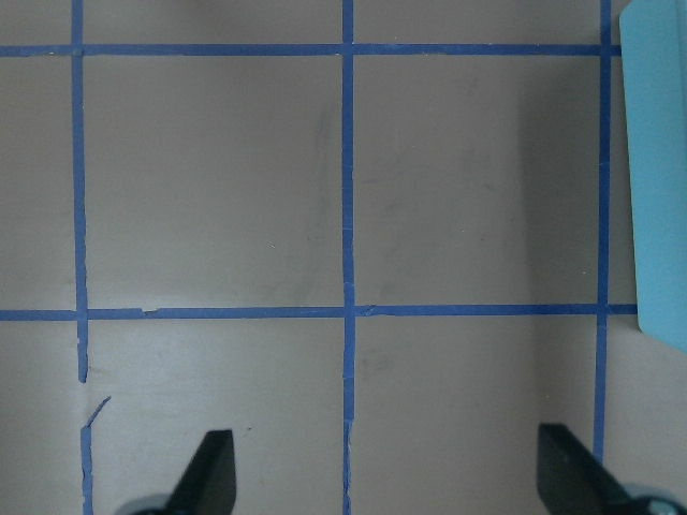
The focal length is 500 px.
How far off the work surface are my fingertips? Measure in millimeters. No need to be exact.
305mm

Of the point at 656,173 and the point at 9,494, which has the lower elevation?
the point at 9,494

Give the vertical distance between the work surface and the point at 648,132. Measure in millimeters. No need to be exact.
34mm

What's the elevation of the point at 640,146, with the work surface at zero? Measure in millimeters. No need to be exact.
22mm

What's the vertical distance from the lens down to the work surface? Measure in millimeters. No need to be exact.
461mm

